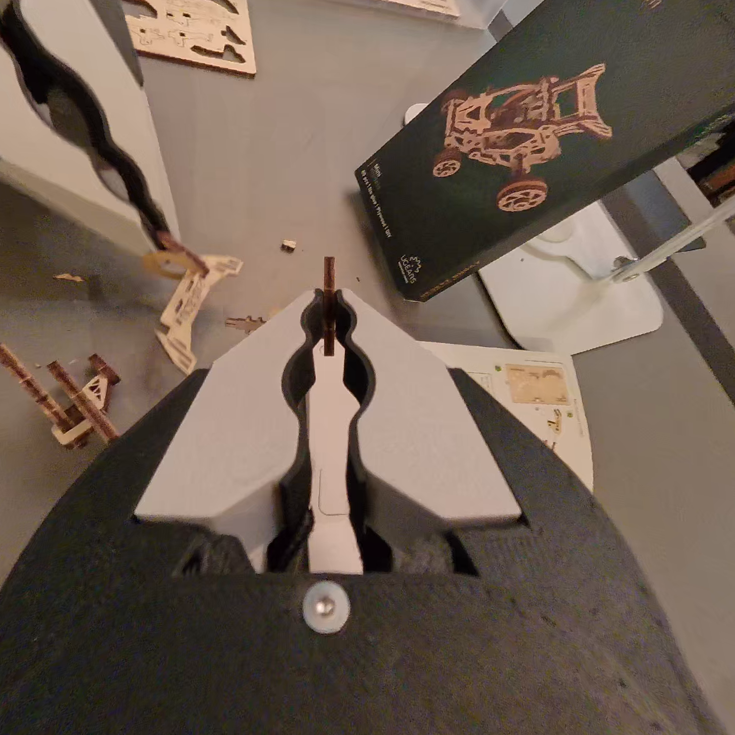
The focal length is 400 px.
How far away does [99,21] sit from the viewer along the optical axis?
0.402ft

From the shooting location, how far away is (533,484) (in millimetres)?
74

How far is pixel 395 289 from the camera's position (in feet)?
0.794

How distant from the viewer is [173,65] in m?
0.230

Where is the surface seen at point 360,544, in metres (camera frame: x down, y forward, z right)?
(0.074, 0.180, -0.005)

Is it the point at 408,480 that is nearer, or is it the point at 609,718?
the point at 609,718

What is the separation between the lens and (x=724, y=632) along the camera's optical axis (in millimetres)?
253

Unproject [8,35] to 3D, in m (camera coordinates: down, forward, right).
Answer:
(-0.113, 0.114, -0.122)

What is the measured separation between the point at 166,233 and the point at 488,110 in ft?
0.542

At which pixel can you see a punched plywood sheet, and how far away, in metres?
(185, 15), 0.243 metres

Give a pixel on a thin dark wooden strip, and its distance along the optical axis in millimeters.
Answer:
(328,275), 139 millimeters

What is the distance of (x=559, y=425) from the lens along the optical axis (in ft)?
0.782

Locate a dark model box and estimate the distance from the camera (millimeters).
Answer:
(576,103), 171 millimeters

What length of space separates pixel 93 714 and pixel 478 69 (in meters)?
0.256

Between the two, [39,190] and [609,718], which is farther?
[39,190]

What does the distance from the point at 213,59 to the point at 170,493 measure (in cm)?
29.5

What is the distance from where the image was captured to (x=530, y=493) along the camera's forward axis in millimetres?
73

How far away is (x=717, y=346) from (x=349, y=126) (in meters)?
0.347

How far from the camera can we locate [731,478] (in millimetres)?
302

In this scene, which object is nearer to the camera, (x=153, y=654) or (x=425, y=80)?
(x=153, y=654)
